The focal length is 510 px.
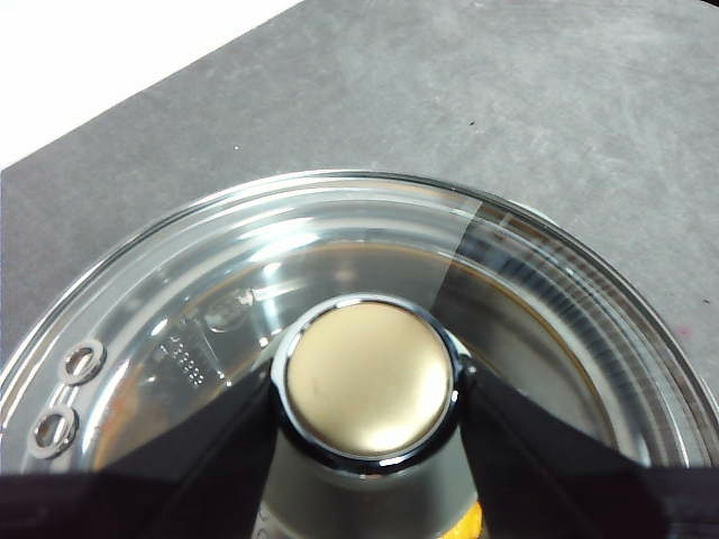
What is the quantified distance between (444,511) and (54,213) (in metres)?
0.434

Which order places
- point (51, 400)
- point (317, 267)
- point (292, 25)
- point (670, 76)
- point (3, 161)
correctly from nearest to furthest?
point (51, 400)
point (317, 267)
point (3, 161)
point (670, 76)
point (292, 25)

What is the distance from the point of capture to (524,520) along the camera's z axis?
8.7 cm

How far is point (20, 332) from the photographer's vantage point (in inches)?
14.62

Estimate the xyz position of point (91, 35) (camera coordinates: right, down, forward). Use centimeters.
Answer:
(-24.9, -21.3, 46.2)

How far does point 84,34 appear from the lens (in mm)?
457

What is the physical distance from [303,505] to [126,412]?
0.096m

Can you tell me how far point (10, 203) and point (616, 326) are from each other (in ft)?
1.575

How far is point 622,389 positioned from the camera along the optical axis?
17.4 cm

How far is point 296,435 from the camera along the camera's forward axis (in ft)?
0.350

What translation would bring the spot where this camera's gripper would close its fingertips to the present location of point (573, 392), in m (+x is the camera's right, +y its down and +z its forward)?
(0.073, 0.017, 0.050)

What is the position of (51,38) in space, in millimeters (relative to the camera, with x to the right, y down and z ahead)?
(-271, -199, 437)

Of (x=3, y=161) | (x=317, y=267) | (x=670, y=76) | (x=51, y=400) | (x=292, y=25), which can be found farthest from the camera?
(x=292, y=25)

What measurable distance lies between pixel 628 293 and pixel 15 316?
40.6cm

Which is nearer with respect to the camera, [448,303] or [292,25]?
[448,303]

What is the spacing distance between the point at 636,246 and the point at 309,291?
30.5 cm

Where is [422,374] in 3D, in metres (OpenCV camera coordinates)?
(0.012, 0.023, 0.113)

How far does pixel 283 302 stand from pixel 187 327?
40 millimetres

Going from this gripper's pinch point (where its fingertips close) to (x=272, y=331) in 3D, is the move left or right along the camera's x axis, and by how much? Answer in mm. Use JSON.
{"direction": "left", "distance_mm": 40}

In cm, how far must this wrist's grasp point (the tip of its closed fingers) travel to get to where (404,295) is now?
9.2

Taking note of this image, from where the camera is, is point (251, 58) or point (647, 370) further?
point (251, 58)

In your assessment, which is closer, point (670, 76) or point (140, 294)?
point (140, 294)

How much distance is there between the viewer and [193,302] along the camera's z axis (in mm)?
206

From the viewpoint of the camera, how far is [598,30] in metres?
0.580

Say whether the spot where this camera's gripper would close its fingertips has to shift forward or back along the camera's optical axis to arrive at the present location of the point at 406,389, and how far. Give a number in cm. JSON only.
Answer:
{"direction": "back", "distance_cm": 2.2}

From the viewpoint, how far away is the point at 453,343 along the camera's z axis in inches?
4.72

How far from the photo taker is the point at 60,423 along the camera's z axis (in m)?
0.171
